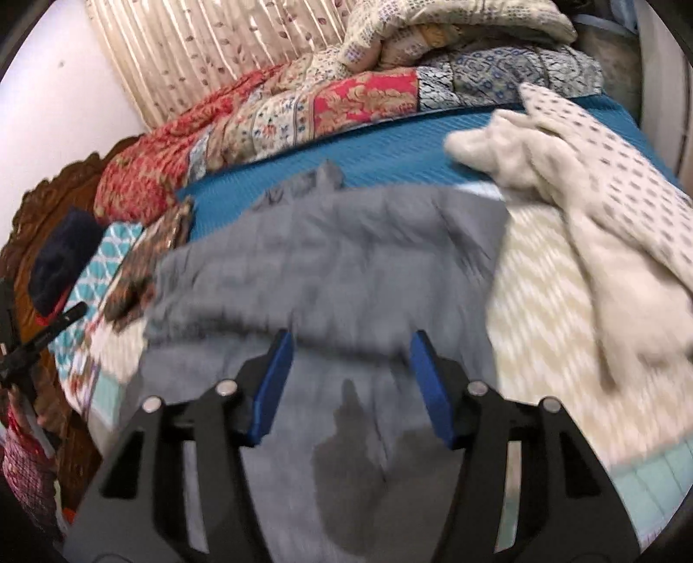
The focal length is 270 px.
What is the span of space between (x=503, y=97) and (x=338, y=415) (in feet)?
1.971

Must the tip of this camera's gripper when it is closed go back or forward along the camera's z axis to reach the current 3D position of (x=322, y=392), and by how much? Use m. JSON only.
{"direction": "forward", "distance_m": 0.059}

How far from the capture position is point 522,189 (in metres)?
0.265

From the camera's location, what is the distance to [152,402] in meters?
0.061

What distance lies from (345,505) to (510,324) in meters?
0.181

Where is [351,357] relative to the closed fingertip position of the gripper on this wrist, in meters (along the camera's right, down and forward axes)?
(0.000, 0.023, 0.064)

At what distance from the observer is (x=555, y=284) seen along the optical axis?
0.185 meters

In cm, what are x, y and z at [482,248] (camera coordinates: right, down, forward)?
(10.5, -2.3, 19.6)

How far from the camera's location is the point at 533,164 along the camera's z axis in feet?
0.746

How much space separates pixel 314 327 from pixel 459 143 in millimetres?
282

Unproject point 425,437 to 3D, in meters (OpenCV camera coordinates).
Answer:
(0.047, 0.103, 0.145)

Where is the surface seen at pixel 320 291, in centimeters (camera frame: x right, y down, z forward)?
(-2.5, 1.2, 22.0)

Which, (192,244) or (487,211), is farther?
(192,244)

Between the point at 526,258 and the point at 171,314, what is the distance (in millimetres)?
434

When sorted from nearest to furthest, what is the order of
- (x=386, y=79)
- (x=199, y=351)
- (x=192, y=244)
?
(x=199, y=351)
(x=192, y=244)
(x=386, y=79)

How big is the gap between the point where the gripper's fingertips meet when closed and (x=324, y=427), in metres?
0.084

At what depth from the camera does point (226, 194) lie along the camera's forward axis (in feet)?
1.983

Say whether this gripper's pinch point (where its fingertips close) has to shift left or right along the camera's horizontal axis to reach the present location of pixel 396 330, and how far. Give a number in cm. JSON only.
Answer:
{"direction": "right", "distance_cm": 3.1}

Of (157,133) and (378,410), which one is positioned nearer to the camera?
(378,410)

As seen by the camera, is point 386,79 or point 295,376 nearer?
point 295,376

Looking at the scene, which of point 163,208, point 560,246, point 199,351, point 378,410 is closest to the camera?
point 378,410

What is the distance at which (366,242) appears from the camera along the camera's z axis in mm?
223

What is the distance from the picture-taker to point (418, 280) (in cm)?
19.8

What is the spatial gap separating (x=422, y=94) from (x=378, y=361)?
520 mm

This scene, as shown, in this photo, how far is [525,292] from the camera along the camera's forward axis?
0.194 meters

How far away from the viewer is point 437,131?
1.370 feet

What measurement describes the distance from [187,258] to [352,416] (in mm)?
348
